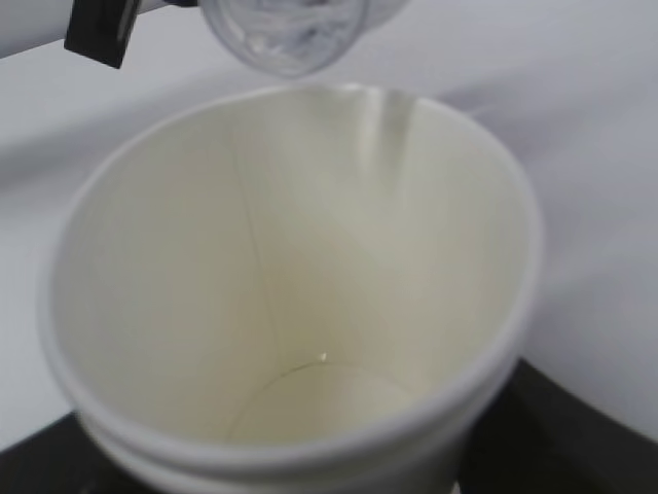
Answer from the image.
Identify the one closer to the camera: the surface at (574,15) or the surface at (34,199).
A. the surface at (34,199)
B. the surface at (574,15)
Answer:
A.
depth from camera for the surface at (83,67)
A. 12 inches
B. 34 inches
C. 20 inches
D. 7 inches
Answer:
C.
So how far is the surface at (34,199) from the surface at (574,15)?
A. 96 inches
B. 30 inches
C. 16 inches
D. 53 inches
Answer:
C.
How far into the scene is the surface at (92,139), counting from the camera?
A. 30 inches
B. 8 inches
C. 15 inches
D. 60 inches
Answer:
C.
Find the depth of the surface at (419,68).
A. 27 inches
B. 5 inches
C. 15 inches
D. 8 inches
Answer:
C.
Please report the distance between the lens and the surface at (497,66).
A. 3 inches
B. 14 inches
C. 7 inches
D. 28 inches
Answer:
B.
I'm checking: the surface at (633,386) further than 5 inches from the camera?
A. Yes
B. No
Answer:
A.
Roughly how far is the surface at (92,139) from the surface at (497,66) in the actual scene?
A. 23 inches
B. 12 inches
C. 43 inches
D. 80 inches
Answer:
B.
